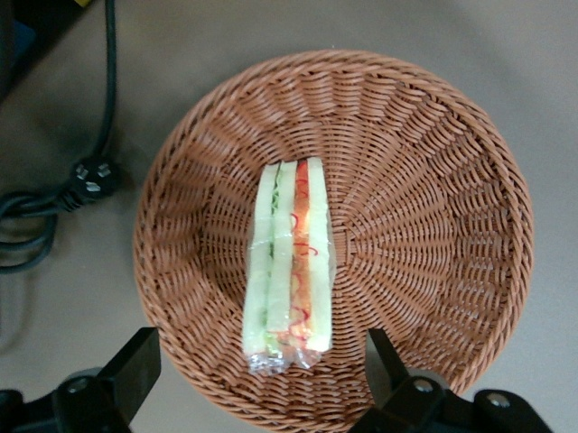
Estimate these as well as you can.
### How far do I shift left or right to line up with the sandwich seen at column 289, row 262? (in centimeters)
Maybe 1.1 cm to the right.

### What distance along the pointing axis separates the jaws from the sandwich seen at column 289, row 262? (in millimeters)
The sandwich seen at column 289, row 262 is 56 mm ahead.

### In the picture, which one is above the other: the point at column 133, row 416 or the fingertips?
The fingertips appear above the point at column 133, row 416 in the picture.

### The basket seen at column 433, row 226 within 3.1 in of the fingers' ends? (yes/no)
no

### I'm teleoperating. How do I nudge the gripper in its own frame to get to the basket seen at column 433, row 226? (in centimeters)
Move the gripper 13.2 cm to the right, 2.6 cm up and 13.5 cm forward.

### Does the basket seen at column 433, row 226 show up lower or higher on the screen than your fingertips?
In the image, the basket seen at column 433, row 226 appears higher than the fingertips.

